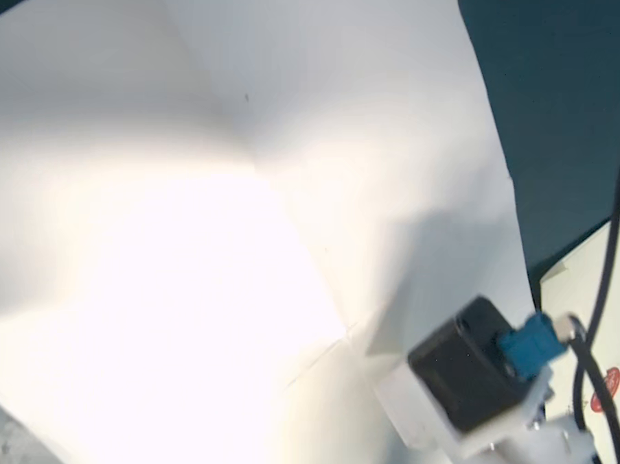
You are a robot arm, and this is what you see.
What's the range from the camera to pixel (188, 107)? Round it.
13 centimeters
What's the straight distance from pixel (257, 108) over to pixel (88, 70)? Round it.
5 centimeters
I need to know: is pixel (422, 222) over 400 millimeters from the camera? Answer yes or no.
no
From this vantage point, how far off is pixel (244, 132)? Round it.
14 centimeters
